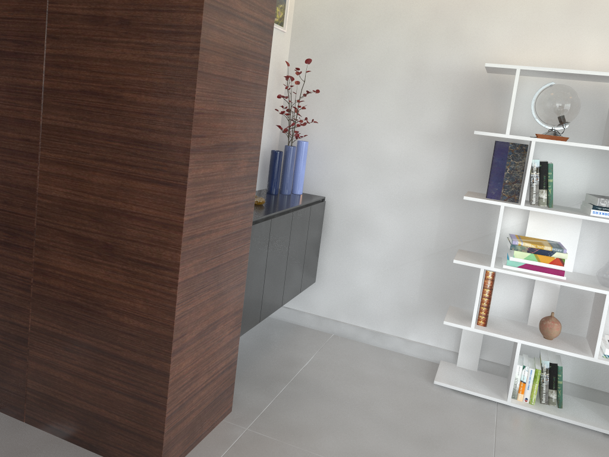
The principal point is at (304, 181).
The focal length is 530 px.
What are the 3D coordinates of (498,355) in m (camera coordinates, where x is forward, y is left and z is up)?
(3.16, -1.17, -1.05)

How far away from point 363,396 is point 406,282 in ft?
2.64

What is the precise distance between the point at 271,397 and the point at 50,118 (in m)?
1.69

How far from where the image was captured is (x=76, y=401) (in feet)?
6.97

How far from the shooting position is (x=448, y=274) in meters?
3.23

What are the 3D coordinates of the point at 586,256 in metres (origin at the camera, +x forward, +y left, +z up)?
(2.95, -1.58, -0.42)

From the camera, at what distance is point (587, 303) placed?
2.96 meters

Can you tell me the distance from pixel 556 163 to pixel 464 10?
1030 mm

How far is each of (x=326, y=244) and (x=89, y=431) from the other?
1.83 meters

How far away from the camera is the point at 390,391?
2.87 meters

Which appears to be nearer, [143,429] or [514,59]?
[143,429]

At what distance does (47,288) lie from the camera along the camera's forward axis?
213 cm

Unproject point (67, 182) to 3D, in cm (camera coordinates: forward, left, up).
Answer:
(205, 93, 0)

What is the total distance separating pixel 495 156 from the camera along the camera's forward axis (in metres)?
2.87

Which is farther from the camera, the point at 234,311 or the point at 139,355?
the point at 234,311

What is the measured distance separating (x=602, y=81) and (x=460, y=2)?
896mm

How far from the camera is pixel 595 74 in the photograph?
102 inches

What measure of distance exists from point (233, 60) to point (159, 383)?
1.25m

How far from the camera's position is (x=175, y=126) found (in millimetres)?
1851

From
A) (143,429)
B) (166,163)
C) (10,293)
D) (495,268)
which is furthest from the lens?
(495,268)

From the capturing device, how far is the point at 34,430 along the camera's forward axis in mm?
2201

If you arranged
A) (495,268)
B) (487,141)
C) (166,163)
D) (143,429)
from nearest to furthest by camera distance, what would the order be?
(166,163), (143,429), (495,268), (487,141)

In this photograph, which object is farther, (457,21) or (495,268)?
(457,21)
